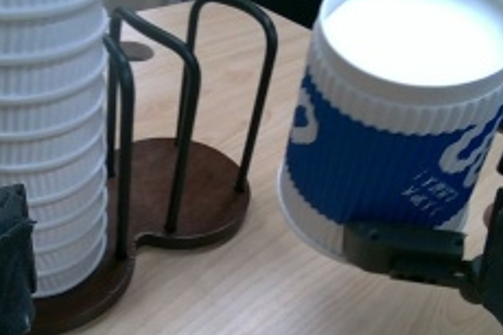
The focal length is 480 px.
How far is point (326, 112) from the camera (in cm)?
15.0
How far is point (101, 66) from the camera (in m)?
0.196
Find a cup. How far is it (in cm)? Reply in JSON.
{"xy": [420, 27], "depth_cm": 13.9}
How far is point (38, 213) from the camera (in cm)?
21.0
